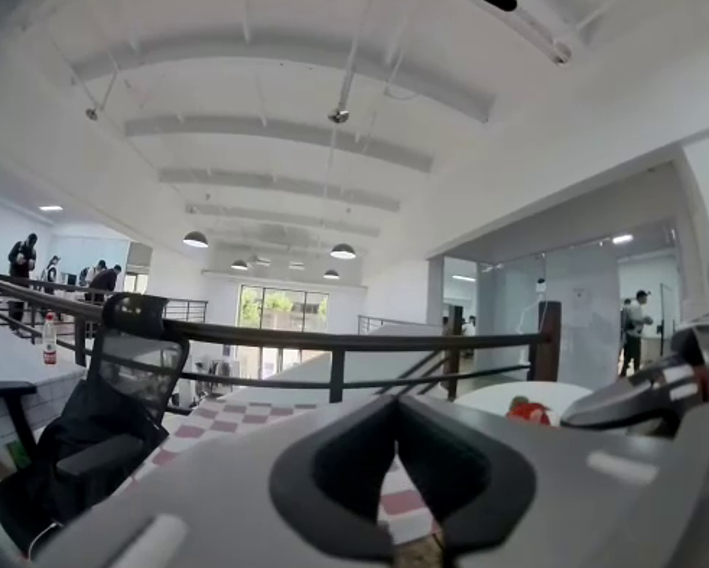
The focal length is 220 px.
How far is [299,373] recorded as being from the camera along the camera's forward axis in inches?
83.19

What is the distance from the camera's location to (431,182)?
336.2 centimetres

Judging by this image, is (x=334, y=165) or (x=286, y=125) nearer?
(x=286, y=125)

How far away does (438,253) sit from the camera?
334.5 centimetres

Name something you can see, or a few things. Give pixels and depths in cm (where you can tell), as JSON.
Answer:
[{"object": "dark railing", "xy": [341, 346], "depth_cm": 94.9}, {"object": "bottle", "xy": [49, 337]}]

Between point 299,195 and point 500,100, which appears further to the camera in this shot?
point 299,195

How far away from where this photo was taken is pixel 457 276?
4.281 metres

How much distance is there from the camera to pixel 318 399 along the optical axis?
1.950 m

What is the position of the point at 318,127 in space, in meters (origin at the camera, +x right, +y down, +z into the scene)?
(-0.600, -2.334, 2.899)

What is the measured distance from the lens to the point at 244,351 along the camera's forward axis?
536.5 cm

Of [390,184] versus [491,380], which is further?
[390,184]

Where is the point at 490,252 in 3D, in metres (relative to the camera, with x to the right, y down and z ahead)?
(2.620, -0.638, 3.711)

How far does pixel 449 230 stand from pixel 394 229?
2168 millimetres

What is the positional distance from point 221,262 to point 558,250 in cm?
764.8

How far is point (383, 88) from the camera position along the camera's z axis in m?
1.816

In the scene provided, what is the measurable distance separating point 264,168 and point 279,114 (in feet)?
4.129

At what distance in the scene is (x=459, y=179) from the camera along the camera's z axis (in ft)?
8.356

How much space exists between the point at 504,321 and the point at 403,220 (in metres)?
2.985
